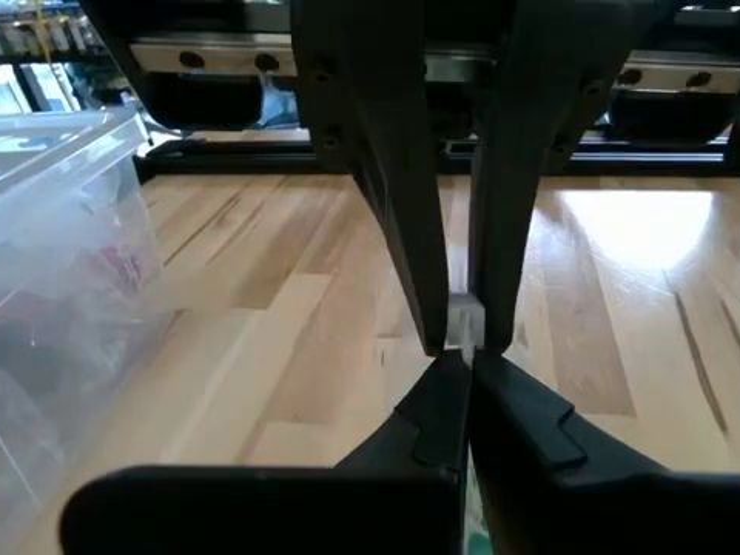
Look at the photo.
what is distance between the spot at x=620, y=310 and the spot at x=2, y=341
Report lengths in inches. ~15.2 inches
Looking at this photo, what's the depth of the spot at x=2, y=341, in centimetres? ~25.9 centimetres
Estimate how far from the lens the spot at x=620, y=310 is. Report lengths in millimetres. ~363 millimetres
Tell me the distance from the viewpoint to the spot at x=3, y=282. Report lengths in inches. ~10.1 inches
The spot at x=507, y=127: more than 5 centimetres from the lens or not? Yes
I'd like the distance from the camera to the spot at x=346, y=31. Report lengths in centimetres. ~12.2 centimetres
